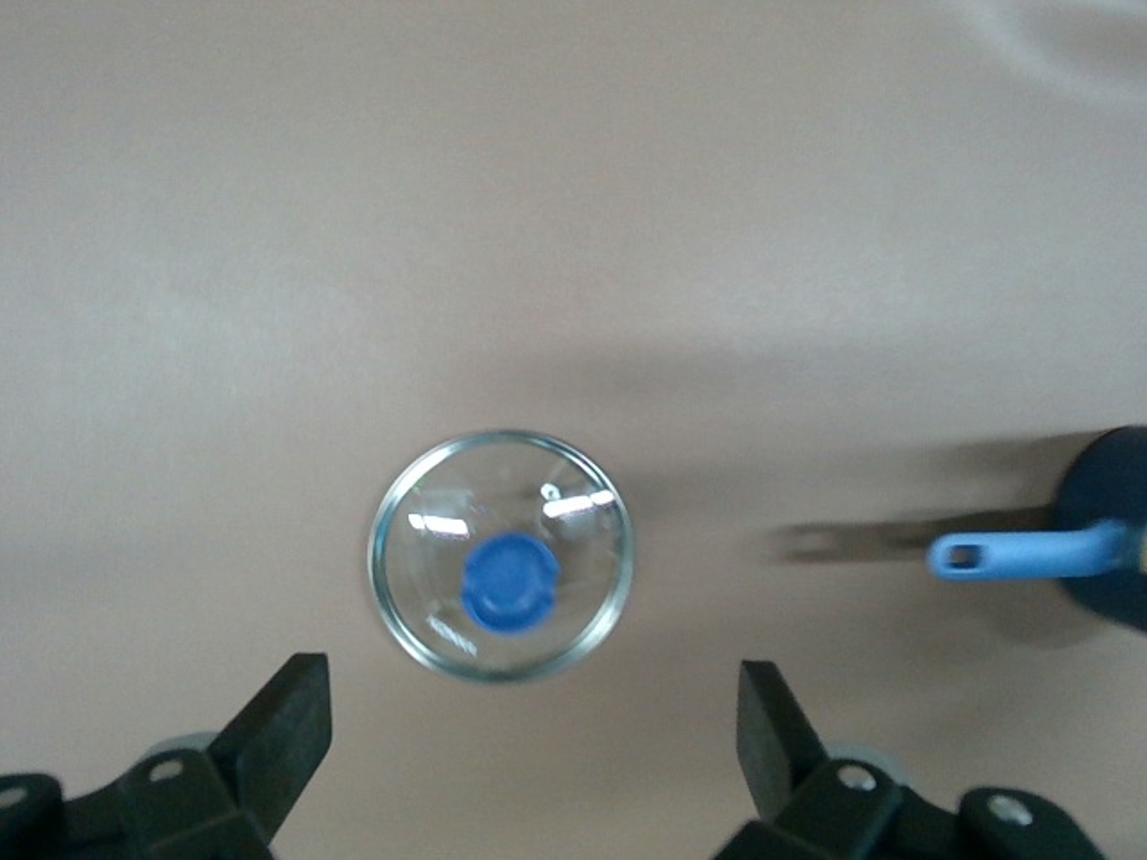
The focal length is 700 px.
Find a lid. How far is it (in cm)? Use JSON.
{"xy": [499, 563], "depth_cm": 41.1}
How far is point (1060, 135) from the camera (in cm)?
51.2
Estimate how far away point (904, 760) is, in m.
0.544
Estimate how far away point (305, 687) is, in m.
0.137
